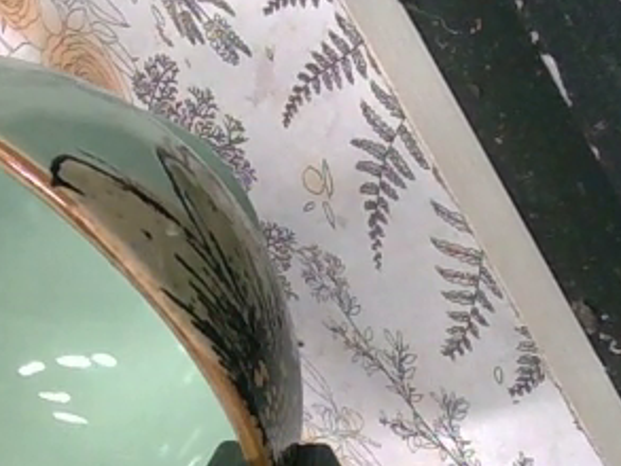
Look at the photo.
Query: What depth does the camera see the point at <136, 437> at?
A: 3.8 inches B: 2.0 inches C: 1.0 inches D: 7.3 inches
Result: D: 7.3 inches
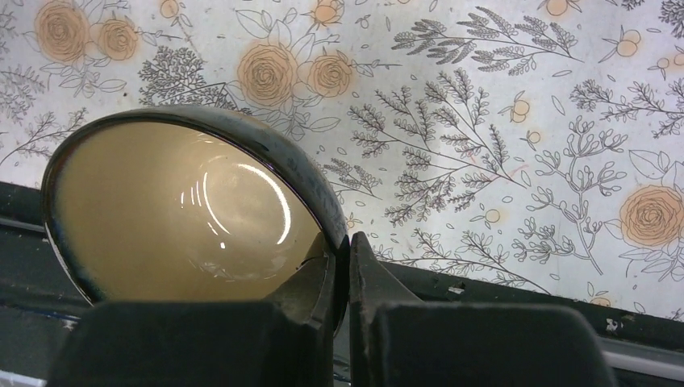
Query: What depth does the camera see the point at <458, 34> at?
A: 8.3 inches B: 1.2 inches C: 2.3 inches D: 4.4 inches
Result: A: 8.3 inches
